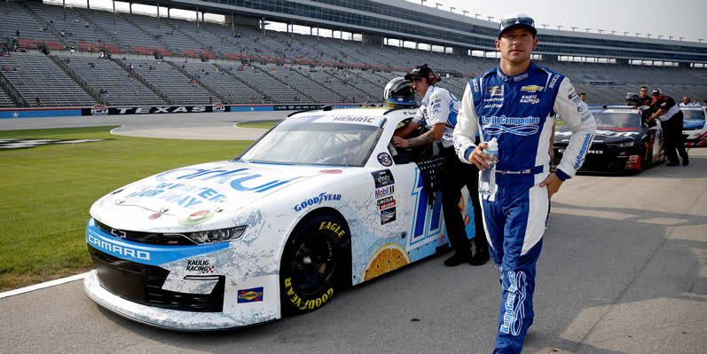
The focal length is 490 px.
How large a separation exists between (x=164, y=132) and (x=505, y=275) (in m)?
19.9

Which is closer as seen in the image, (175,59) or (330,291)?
(330,291)

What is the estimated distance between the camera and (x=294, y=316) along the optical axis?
332 centimetres

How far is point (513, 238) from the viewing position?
269 centimetres

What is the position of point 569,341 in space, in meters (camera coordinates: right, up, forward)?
(1.33, -1.01, 3.01)

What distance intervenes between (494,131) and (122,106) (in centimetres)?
3363

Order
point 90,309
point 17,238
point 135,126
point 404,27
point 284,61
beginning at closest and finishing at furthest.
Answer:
point 90,309, point 17,238, point 135,126, point 284,61, point 404,27

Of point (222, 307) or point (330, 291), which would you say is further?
point (330, 291)

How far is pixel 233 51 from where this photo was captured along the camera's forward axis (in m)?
49.4

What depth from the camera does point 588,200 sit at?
7633 millimetres

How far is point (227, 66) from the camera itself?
149 feet

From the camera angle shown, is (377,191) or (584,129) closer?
(584,129)

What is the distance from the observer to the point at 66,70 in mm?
34469

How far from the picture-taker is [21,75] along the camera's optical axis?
31.3 m

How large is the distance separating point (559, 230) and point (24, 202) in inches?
275

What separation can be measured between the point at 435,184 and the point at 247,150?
1.81m

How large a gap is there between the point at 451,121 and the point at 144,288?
117 inches

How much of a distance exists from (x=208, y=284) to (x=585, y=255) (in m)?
3.74

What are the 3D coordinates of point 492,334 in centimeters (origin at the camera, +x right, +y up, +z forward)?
(88, -100, 309)

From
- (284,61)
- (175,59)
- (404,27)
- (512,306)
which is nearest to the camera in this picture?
(512,306)

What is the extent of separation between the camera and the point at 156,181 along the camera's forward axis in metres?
3.78

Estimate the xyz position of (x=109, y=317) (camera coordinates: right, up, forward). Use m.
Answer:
(-1.64, -0.94, 3.28)

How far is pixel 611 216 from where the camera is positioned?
6598mm
